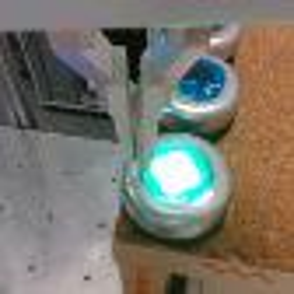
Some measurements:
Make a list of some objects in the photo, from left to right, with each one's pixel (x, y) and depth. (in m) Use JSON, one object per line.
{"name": "round silver push light", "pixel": [183, 190], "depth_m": 0.213}
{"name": "round silver push light", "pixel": [204, 99], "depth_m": 0.254}
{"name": "round silver push light", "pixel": [225, 36], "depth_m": 0.299}

